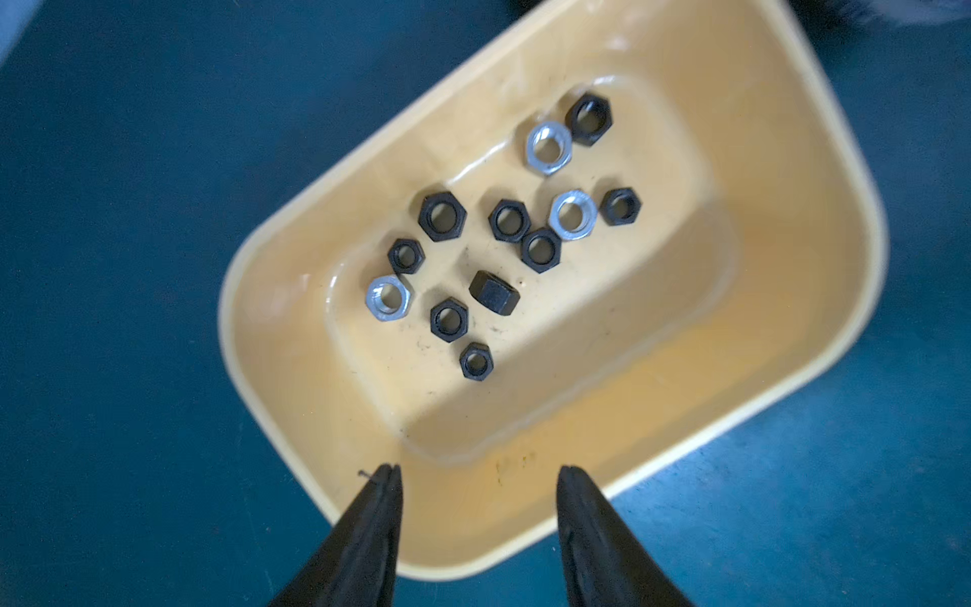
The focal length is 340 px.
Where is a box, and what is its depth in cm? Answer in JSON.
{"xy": [798, 273], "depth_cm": 15.0}
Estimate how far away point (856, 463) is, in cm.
20.0
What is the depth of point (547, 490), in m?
0.16
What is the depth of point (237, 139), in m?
0.19
